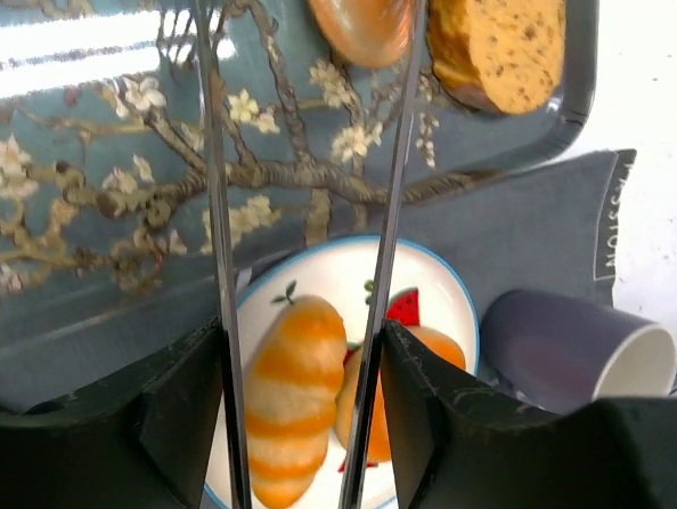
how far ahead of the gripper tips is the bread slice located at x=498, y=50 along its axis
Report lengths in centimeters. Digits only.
17.7

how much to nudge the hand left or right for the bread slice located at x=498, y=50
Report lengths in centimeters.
10.6 to the right

